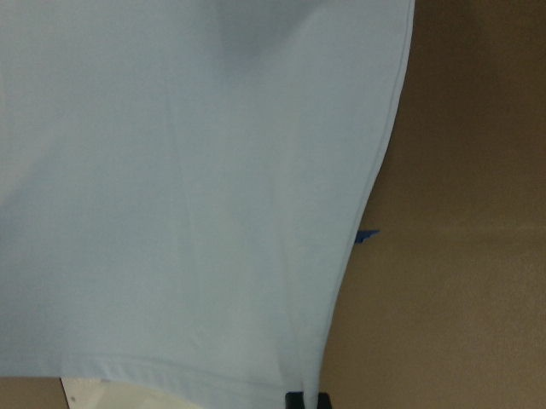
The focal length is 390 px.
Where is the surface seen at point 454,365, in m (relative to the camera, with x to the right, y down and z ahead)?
(0.130, 0.118, 0.285)

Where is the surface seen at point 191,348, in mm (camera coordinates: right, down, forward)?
(-65, 115, 312)

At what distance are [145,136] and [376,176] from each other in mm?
182

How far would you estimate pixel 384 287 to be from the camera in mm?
289

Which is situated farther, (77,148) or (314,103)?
(77,148)

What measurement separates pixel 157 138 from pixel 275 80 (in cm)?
10.5

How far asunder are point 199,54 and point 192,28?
0.02 meters

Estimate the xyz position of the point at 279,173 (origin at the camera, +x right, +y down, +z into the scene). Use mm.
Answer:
(4, -21, 277)

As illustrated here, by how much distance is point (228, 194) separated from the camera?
0.29 metres

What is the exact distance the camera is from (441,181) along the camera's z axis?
264mm

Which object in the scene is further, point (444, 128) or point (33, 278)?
point (33, 278)

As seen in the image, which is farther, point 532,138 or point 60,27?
point 60,27

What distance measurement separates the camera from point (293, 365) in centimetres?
27.3

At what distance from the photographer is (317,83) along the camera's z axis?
0.876 feet

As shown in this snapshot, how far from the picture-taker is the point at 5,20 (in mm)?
331

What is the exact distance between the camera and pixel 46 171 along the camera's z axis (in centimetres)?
33.6

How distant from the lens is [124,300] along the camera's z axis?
0.33m

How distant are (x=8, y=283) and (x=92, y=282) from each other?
0.08m

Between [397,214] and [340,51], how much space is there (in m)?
0.12

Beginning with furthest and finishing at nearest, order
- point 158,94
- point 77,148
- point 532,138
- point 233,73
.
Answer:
point 77,148 → point 158,94 → point 233,73 → point 532,138

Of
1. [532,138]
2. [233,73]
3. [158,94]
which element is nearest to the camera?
[532,138]

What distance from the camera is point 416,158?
26.6 centimetres

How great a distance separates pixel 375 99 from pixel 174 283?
207 mm
